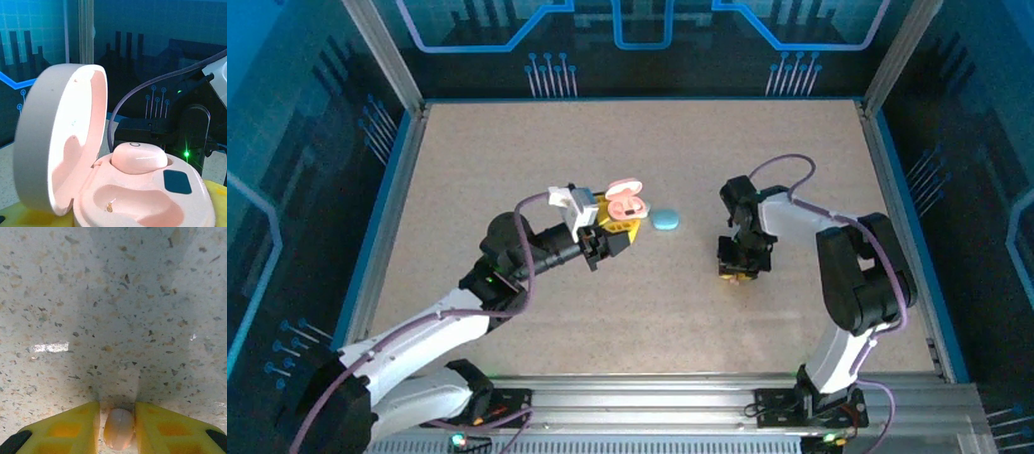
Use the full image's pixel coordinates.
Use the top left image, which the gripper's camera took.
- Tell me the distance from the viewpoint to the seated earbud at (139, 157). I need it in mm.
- 80 millimeters
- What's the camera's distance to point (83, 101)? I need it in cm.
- 8.8 centimeters
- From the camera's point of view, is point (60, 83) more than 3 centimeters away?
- yes
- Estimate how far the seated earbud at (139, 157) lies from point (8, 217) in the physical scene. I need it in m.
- 0.042 meters
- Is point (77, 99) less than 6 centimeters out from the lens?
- no
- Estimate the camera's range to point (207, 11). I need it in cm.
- 60.5 centimeters
